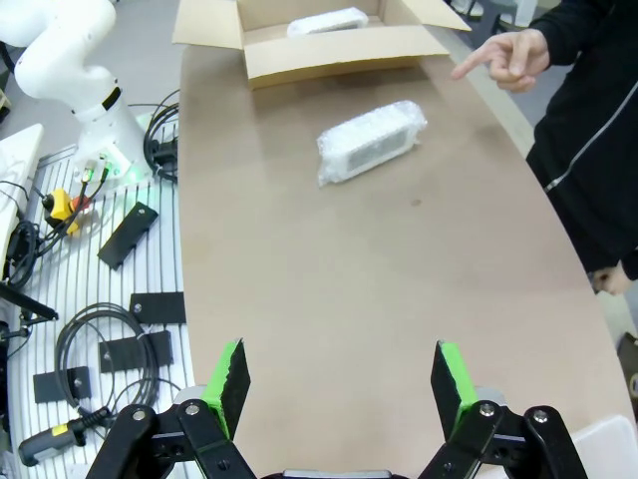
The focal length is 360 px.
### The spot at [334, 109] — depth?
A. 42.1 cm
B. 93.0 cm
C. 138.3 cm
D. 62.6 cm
D. 62.6 cm

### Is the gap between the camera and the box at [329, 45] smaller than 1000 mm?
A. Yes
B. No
A. Yes

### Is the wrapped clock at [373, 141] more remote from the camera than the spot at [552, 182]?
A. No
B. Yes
A. No

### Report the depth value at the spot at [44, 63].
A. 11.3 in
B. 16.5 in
B. 16.5 in

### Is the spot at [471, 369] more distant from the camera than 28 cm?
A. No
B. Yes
B. Yes

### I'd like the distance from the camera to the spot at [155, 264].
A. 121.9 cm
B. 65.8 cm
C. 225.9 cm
B. 65.8 cm

